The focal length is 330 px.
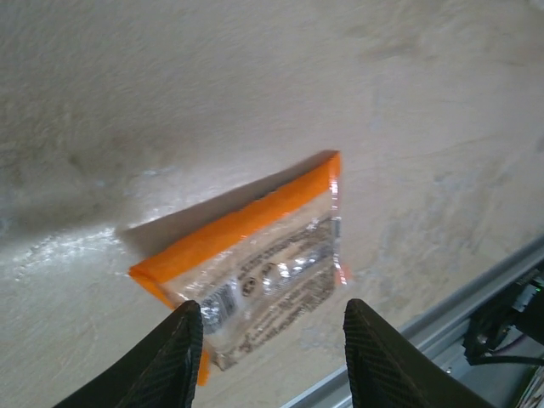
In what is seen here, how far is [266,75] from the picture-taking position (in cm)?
12.0

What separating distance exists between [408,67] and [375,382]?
14.0 centimetres

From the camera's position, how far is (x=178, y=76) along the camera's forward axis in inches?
4.12

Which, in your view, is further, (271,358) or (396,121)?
(271,358)

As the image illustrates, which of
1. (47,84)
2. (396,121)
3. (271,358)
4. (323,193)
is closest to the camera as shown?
(47,84)

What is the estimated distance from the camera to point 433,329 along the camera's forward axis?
31.1cm

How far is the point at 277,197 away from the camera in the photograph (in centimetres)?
13.6

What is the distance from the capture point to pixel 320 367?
22.5cm

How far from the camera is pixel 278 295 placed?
150 mm

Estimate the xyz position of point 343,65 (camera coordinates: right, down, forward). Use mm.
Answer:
(31, -56, 137)

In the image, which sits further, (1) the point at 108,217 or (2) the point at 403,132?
(2) the point at 403,132

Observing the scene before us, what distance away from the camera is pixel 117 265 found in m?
0.119

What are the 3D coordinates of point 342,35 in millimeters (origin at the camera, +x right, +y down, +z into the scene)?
(30, -66, 131)

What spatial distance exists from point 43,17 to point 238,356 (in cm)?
13.6

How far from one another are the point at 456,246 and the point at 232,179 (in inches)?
8.42

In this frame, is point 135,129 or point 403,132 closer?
point 135,129

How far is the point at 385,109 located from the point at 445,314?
0.805 ft

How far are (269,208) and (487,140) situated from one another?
0.585 ft

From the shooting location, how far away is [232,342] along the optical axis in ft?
0.453

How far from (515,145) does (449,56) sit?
12.6 centimetres

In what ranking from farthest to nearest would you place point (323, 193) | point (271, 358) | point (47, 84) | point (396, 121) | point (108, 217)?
point (271, 358)
point (396, 121)
point (323, 193)
point (108, 217)
point (47, 84)

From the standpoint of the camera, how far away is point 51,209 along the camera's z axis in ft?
0.330

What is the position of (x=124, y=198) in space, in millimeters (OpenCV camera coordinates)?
(-48, -1, 111)
